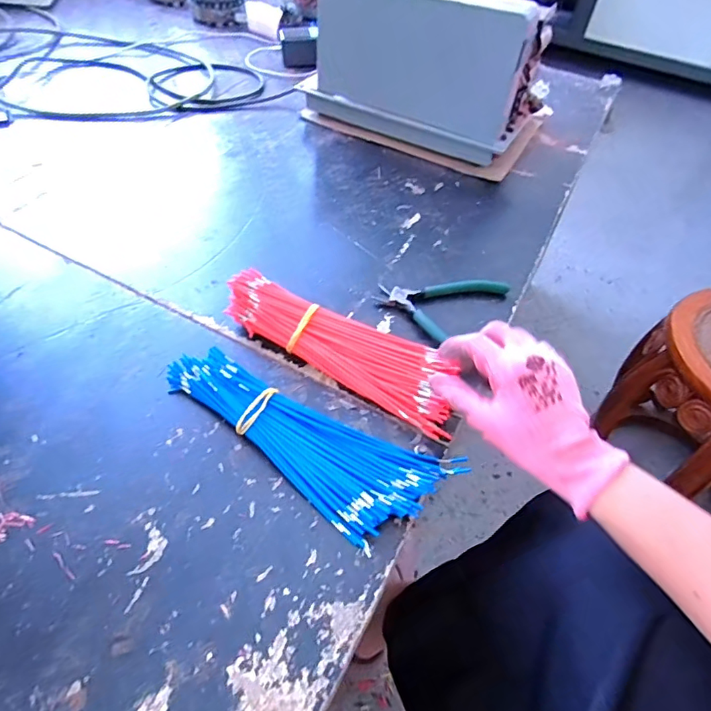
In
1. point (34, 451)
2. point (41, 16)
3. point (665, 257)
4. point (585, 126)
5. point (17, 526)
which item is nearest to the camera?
point (17, 526)

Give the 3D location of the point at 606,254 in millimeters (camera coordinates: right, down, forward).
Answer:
(748, -301, 1493)

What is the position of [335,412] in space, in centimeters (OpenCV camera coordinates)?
(-1.8, 5.3, 46.2)

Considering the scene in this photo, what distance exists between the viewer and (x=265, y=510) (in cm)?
39.9

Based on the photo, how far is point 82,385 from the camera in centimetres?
46.4

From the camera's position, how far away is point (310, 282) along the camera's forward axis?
572 mm

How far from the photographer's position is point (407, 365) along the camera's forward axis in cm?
47.1

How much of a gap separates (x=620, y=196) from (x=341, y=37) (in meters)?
1.285

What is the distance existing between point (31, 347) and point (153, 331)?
0.379ft

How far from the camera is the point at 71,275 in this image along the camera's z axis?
0.547 metres

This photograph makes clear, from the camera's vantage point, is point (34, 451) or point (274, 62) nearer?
point (34, 451)

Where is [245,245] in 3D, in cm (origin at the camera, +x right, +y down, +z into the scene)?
(-13.3, -13.2, 60.3)

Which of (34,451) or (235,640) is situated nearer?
(235,640)

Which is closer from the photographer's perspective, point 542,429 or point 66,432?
point 542,429

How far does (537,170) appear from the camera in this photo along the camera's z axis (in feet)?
2.464

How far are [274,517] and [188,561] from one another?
0.069m

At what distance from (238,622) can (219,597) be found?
2.2cm

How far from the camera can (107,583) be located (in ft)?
1.181

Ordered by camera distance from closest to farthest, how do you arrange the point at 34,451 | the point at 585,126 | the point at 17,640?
the point at 17,640
the point at 34,451
the point at 585,126

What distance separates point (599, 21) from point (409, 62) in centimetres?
221.3

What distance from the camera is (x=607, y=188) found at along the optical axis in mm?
1657

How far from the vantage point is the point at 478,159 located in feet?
2.410

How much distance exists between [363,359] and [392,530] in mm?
158
